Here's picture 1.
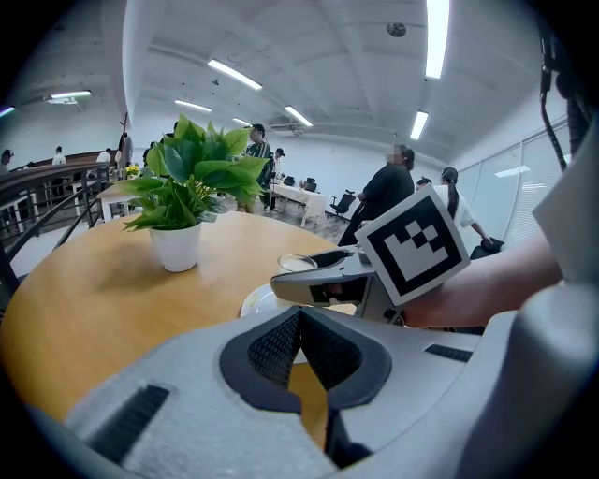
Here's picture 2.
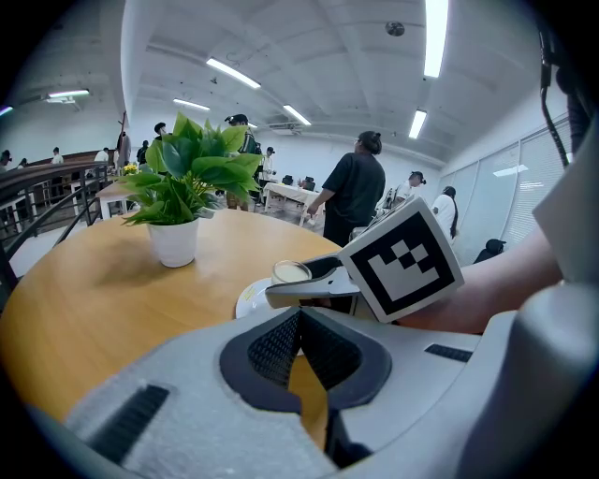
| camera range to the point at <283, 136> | 198.0 in |
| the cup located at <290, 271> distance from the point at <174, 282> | 8.5 in |
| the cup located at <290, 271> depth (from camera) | 7.8 in |
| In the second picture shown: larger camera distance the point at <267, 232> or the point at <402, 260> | The point at <267, 232> |
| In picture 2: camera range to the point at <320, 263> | 8.3 in |
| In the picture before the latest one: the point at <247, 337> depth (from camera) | 2.4 in |
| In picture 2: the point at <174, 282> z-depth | 7.9 in |
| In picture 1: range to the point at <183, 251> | 8.7 in |
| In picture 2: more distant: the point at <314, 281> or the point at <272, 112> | The point at <272, 112> |
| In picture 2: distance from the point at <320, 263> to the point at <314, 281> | 2.8 in |
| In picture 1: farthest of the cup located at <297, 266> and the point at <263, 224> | The point at <263, 224> |
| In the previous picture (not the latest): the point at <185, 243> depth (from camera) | 8.6 in |
